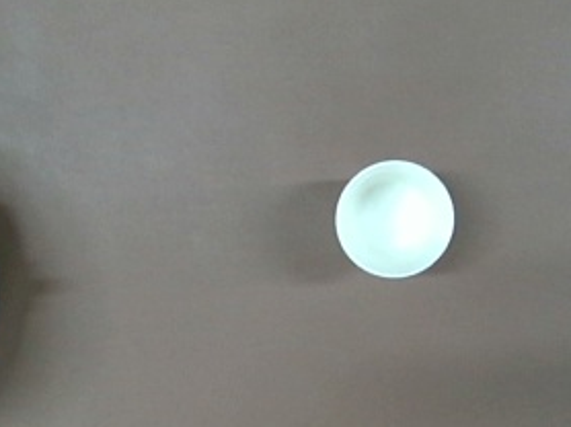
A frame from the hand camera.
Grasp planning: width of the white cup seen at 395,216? Roughly 8 cm.
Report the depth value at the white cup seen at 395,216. Roughly 56 cm.
